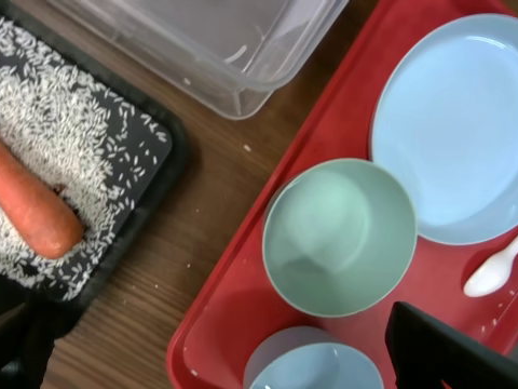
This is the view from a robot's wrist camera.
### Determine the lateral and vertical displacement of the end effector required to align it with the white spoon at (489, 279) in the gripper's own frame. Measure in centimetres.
Right: 25.4 centimetres, down: 14.1 centimetres.

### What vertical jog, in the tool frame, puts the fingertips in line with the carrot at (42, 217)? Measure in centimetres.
Down: 4.3 centimetres.

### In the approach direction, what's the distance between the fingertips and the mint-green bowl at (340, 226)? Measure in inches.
7.3 inches.

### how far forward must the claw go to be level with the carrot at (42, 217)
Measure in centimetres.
13.1 centimetres.

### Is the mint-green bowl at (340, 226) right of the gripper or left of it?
Right.

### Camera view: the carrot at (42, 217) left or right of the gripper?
Left.

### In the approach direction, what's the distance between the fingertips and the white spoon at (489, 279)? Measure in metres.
0.188 metres.

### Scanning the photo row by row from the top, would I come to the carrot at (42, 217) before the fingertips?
Yes.

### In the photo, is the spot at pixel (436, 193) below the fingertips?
No.

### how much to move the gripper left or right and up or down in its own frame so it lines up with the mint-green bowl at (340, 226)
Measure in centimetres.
Right: 10.3 centimetres, down: 8.2 centimetres.

